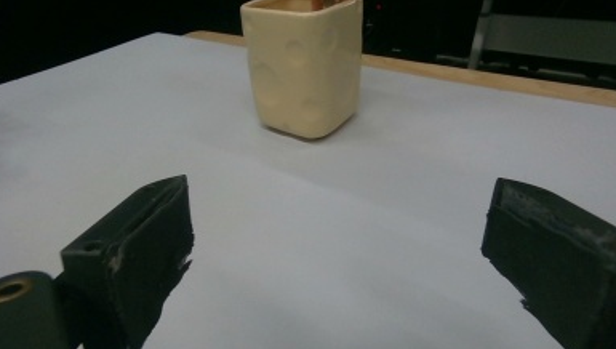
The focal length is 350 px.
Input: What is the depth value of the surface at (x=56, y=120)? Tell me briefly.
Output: Maybe 38.4 centimetres.
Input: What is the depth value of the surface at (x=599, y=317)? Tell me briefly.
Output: Maybe 6.3 centimetres.
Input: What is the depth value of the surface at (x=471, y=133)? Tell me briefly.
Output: Maybe 31.4 centimetres.
